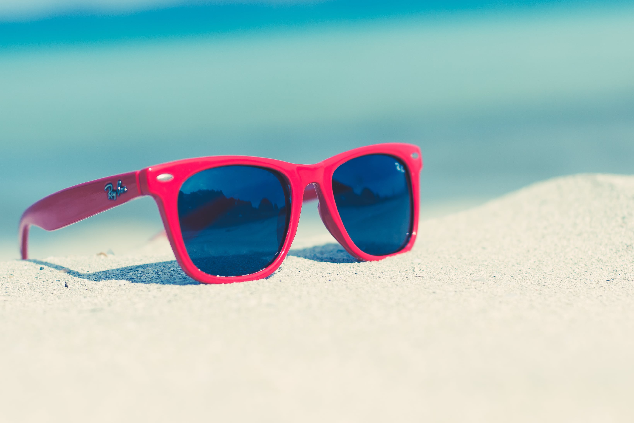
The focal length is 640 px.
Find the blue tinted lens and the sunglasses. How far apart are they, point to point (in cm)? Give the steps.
Blue tinted lens: at (234, 219), depth ≈ 32.3 cm
Sunglasses: at (257, 206), depth ≈ 33.2 cm
Gap in the image plane ≈ 1.2 cm
Depth gap = 33.2 − 32.3 = 0.9 cm
Straight-line distance = √(gap in the image plane² + depth gap²) = √(1.2² + 0.9²) = 1.5 cm
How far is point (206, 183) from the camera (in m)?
0.313
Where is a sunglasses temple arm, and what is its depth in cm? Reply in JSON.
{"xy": [77, 205], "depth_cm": 32.4}
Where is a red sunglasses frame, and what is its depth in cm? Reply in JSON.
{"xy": [180, 171], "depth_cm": 30.2}
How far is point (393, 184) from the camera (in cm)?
39.9
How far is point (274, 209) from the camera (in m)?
0.336
